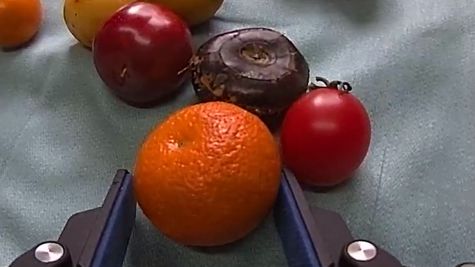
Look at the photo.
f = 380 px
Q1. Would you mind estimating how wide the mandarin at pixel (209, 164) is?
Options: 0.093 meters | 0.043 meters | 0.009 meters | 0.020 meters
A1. 0.043 meters

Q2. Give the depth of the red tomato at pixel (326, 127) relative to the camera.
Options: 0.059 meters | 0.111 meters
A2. 0.111 meters

